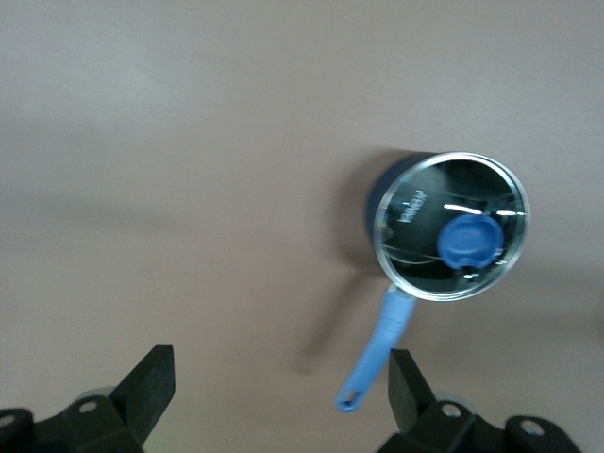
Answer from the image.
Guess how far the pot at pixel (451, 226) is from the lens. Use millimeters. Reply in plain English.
Along the camera's viewing axis, the pot at pixel (451, 226) is 354 mm out.
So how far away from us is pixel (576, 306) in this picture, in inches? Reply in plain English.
Relative to the camera, pixel (576, 306) sits at a depth of 21 in.
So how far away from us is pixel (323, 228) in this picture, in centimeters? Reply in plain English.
From where the picture was taken, pixel (323, 228) is about 49 cm away.
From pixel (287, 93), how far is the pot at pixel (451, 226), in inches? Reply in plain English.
The direct distance between pixel (287, 93) and the pot at pixel (451, 226) works out to 10 in.
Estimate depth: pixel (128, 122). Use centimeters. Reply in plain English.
In camera coordinates, pixel (128, 122) has a depth of 44 cm.
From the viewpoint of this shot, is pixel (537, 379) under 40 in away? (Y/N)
Y
